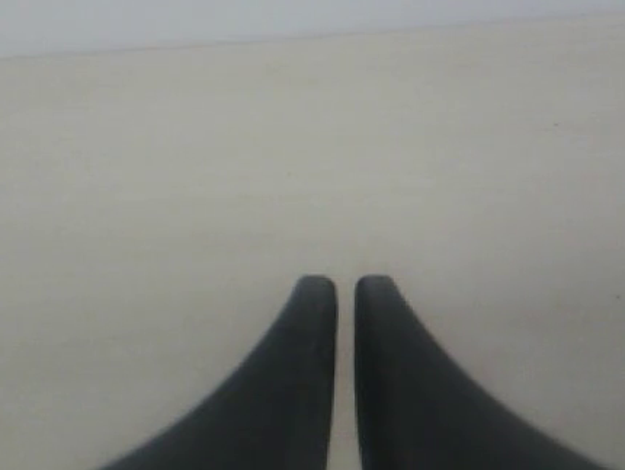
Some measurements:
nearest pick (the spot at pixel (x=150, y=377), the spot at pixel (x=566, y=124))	The spot at pixel (x=150, y=377)
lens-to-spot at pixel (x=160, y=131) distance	545 millimetres
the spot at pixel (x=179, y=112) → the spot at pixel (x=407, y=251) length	248 millimetres
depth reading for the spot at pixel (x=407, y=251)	410 millimetres
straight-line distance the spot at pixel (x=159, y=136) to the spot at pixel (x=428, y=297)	263 millimetres
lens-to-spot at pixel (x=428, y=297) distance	380 millimetres
